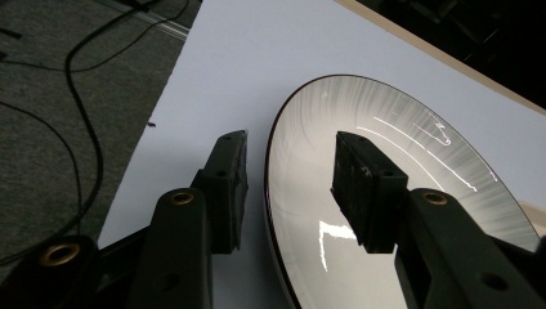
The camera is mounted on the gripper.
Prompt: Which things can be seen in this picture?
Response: A dish, gripper fingers, a white surface, cables and a grey floor

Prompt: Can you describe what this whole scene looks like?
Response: A shiny, pale dish with a dark rim rests on a white surface, with two black gripper fingers on either side of its edge. To the left, dark cables lie on a grey floor. Light reflects brightly off the glossy inside of the dish.

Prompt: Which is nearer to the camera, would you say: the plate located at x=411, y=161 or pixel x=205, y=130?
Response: pixel x=205, y=130

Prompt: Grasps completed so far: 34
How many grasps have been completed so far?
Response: 34 grasps

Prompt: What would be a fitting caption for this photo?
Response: A black gripper straddles the rim of a glossy, pale dish.

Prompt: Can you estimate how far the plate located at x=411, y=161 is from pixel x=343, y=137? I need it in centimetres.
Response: 11.2

